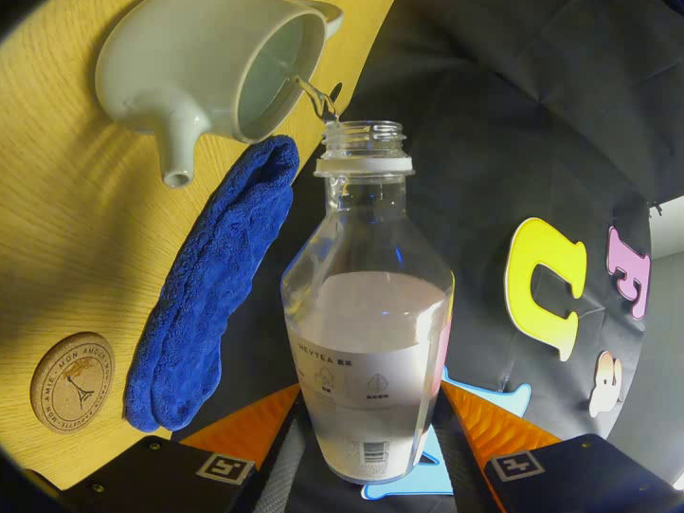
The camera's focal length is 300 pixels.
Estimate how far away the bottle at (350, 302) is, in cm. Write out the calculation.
Physical size ≈ 5.2 cm
Opposite edges: (282, 301), (452, 304)
Size in pixels = √((452 - 282)² + (304 - 301)²) = 170 px
Depth = focal length × physical size / size in pixels = 300 × 5.2 / 170 = 9.2 cm
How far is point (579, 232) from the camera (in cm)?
74.3
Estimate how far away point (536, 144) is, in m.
0.790
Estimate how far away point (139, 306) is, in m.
0.197
